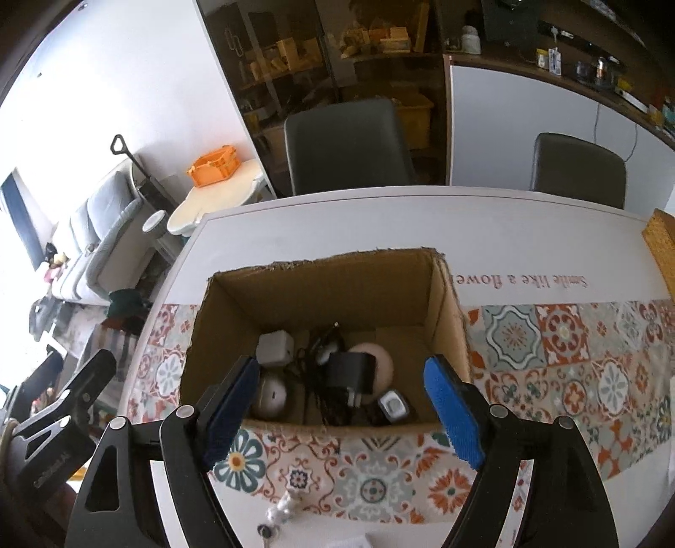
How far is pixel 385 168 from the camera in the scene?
76.6 cm

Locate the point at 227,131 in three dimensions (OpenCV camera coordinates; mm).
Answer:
(-691, -962, 1248)

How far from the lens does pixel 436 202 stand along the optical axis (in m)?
0.477

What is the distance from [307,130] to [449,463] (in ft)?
2.941

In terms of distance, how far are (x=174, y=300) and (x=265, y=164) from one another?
899 millimetres

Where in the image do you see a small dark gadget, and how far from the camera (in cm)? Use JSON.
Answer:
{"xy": [393, 406], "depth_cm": 22.3}

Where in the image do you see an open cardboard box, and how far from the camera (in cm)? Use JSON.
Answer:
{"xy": [447, 304], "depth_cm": 20.8}

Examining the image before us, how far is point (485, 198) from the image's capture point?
45.9 centimetres

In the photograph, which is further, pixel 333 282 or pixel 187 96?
pixel 187 96

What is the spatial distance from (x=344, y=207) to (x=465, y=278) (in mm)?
284

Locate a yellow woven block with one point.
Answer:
(660, 249)

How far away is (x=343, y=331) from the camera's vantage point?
343 mm

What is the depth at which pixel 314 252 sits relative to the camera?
461 mm

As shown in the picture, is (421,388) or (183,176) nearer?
(421,388)

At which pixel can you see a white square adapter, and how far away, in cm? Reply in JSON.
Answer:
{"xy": [275, 347], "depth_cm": 32.1}

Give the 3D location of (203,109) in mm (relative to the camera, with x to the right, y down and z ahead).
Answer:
(-830, -1084, 1115)

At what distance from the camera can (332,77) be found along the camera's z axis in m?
0.763

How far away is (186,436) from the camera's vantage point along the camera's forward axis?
5.8cm

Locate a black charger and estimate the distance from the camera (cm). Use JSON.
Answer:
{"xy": [349, 373], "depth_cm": 25.8}

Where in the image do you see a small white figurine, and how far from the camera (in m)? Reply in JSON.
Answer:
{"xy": [284, 508], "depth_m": 0.216}

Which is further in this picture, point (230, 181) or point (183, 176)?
point (183, 176)

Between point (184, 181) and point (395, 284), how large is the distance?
6.453ft

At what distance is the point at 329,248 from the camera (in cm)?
46.0
